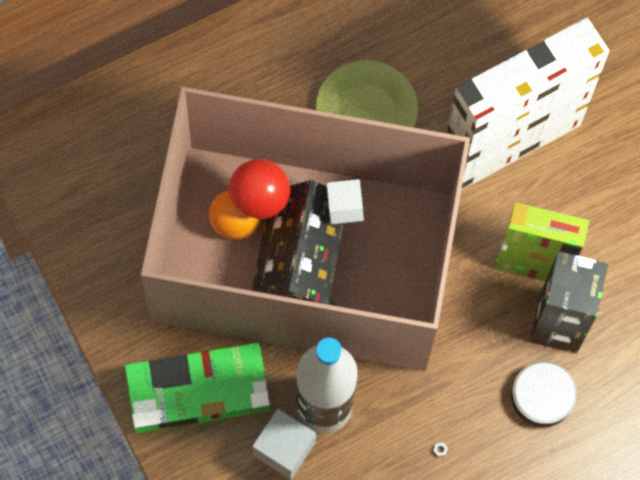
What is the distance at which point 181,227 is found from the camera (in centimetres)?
296.0

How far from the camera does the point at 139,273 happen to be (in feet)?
9.65

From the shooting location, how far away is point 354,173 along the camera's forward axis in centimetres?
297.2

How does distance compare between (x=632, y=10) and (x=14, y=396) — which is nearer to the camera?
(x=632, y=10)

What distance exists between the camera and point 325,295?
285.3cm

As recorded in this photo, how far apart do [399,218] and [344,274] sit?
11.2 cm

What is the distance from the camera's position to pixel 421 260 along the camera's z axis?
9.686 ft

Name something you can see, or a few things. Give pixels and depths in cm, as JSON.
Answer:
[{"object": "plate", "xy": [369, 94], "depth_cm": 302.3}, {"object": "cube", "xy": [284, 444], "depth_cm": 281.3}]

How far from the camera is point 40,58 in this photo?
10.021 feet

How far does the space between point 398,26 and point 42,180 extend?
550mm

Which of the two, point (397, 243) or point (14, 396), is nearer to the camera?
point (397, 243)

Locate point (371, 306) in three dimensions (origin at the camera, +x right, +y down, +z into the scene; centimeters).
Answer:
(7.0, 9.1, 293.1)

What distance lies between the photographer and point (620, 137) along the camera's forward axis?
3015 mm

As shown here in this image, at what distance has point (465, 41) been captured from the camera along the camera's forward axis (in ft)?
10.02

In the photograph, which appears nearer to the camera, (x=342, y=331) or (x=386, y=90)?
(x=342, y=331)

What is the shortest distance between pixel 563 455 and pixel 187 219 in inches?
23.87

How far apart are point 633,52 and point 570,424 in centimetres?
55.2

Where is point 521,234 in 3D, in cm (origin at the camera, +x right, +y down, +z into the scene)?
(26.2, -0.7, 278.7)
